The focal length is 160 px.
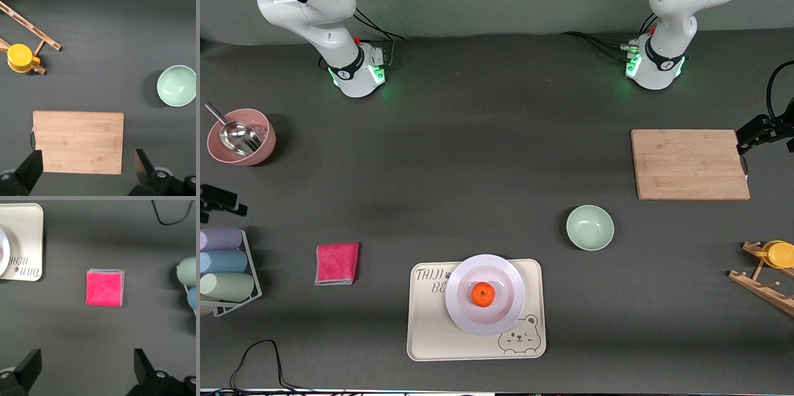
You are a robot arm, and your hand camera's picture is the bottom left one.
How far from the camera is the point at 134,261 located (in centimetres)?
51.0

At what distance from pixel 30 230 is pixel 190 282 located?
0.536 m

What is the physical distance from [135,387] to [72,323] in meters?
0.498

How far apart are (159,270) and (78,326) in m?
0.328

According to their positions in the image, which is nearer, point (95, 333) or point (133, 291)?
point (133, 291)

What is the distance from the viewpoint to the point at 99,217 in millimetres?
512

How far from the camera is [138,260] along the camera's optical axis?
50.8 centimetres

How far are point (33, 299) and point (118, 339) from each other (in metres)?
0.342

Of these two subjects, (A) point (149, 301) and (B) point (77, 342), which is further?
(B) point (77, 342)

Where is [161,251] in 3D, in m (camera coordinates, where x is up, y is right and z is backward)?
(0.144, 0.199, -0.494)

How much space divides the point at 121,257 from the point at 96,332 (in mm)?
270

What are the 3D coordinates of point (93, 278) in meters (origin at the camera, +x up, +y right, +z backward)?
(0.063, -0.014, -0.518)

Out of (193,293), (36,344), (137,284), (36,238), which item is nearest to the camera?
(193,293)

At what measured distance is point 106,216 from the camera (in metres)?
0.509

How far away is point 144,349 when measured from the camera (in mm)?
537

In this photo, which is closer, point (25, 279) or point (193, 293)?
point (193, 293)

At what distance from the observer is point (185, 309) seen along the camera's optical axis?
1.646 ft

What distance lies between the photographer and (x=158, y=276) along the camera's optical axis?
19.83 inches

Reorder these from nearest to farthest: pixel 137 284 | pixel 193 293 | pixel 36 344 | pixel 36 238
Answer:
pixel 193 293, pixel 137 284, pixel 36 238, pixel 36 344

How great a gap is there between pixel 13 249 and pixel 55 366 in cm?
46.4

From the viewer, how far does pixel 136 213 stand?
0.493m

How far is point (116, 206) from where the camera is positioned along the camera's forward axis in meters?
0.501

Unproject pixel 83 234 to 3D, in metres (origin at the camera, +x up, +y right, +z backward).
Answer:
(0.213, -0.048, -0.527)
